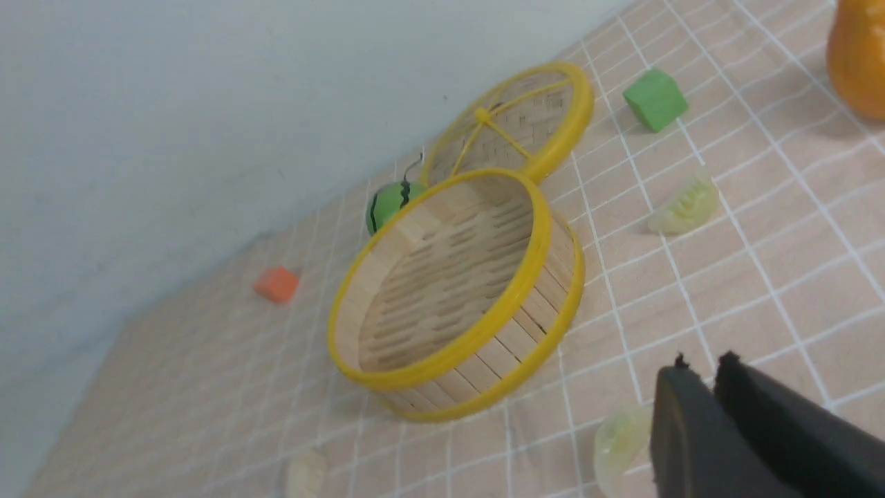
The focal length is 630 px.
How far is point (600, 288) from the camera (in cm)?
47.5
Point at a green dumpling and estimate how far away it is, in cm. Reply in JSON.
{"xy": [617, 442], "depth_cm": 38.5}
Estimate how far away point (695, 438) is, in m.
0.087
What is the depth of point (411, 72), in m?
0.778
